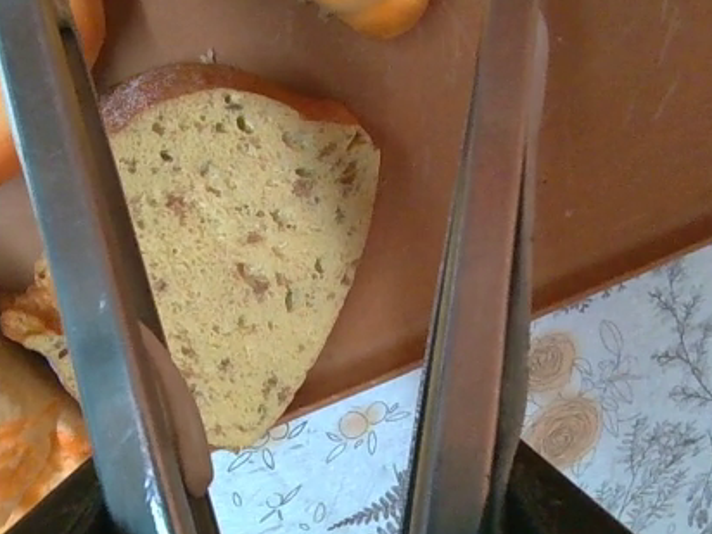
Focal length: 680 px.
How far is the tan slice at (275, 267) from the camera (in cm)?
19.8
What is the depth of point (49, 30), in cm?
8.4
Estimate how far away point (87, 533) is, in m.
0.070
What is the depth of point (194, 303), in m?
0.185
